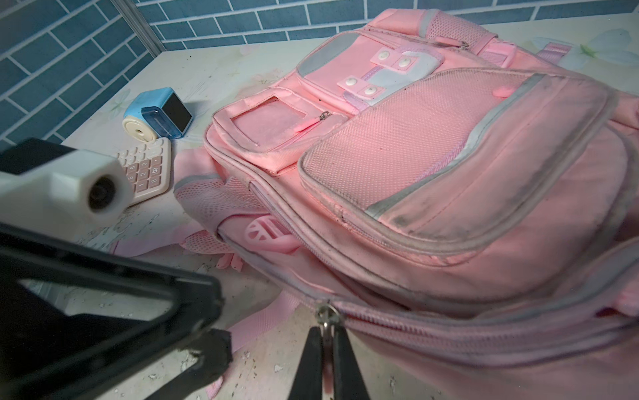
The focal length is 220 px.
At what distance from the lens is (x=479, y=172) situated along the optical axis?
13.8 cm

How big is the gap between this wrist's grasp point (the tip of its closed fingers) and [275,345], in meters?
0.123

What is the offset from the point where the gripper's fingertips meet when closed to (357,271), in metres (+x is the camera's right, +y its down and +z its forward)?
(0.018, -0.018, 0.027)

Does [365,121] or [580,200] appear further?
[365,121]

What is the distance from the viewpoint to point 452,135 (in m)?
0.164

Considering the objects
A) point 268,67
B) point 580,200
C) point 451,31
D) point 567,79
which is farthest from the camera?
point 268,67

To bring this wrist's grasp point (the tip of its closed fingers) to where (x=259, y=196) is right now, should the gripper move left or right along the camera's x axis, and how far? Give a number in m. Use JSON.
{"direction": "left", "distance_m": 0.051}

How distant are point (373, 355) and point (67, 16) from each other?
0.866 metres

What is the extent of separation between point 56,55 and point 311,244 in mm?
770

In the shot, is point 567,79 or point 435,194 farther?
point 567,79

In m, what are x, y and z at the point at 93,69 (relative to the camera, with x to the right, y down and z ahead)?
(-0.574, -0.320, 0.560)

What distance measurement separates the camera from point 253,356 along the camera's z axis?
7.60 inches

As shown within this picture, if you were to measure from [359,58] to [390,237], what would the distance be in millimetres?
257

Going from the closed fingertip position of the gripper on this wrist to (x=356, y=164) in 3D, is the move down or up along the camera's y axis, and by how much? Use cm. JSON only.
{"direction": "up", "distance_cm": 7.9}

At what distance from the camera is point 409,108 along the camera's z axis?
190mm

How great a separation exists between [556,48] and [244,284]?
0.496m

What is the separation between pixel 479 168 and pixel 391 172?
0.053m

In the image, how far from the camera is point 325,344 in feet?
0.286

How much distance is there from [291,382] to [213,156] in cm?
20.4

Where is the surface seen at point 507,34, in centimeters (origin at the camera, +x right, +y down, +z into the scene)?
(29.2, -25.6, 35.5)

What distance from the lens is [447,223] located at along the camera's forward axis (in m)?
0.119

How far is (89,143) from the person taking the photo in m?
0.457

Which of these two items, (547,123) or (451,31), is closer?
(547,123)

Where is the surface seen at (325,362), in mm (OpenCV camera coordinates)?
(1, 53, 83)

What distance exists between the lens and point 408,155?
158mm

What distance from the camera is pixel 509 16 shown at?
1.210 ft

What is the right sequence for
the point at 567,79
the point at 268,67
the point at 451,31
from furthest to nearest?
the point at 268,67
the point at 451,31
the point at 567,79
